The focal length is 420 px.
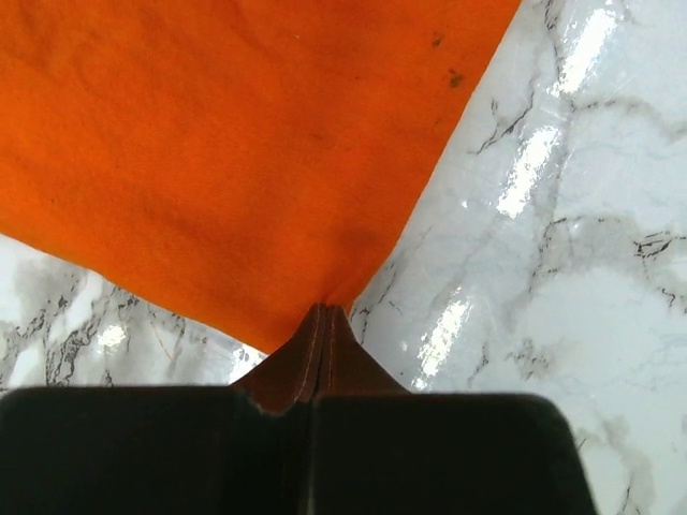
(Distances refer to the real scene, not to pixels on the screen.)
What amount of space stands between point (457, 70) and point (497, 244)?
63 millimetres

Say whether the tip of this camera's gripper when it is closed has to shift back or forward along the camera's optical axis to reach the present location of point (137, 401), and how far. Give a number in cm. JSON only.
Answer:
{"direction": "back", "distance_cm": 11.6}

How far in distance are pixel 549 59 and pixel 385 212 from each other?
79 millimetres

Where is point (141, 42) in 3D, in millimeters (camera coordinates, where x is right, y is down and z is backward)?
(-71, -76, -143)

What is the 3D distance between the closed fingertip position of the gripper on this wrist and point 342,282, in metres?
0.015

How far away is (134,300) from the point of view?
165 millimetres

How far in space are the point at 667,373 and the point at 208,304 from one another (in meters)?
0.177

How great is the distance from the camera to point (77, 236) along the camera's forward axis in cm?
15.4

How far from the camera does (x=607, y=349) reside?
16.0 centimetres

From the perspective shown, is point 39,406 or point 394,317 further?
point 394,317

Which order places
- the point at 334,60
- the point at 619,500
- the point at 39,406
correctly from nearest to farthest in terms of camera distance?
1. the point at 39,406
2. the point at 334,60
3. the point at 619,500

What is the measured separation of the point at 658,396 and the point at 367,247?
0.417 feet

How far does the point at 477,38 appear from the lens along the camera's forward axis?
14.3 centimetres

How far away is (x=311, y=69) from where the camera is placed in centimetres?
14.4

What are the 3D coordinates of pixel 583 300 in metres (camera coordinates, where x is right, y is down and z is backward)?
(0.089, 0.014, -0.157)

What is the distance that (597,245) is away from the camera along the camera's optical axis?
0.155 meters

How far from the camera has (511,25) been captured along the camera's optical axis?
0.480ft

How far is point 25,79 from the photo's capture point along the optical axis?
0.147 metres

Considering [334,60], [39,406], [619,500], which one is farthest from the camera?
[619,500]

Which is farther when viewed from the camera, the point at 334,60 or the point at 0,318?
the point at 0,318

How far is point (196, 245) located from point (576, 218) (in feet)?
0.459

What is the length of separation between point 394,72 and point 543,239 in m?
0.081

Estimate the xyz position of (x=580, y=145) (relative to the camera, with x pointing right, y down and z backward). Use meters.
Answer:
(0.084, -0.042, -0.150)

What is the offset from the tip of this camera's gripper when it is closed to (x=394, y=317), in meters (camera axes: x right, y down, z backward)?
(0.025, 0.002, -0.012)

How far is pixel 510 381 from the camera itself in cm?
16.3

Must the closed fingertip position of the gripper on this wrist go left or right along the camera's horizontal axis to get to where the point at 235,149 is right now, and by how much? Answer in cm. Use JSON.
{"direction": "left", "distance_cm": 3.3}
